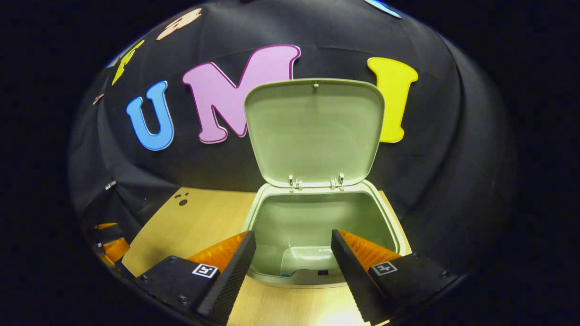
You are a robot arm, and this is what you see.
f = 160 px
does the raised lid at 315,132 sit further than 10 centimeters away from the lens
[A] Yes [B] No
A
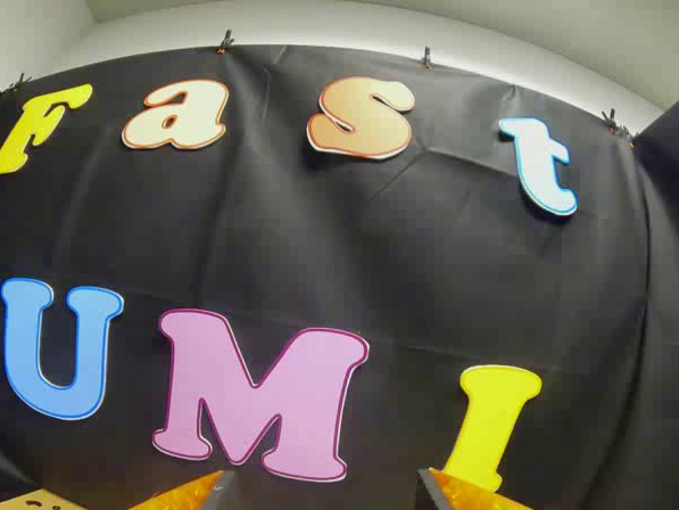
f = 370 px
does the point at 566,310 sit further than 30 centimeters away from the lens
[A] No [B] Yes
B
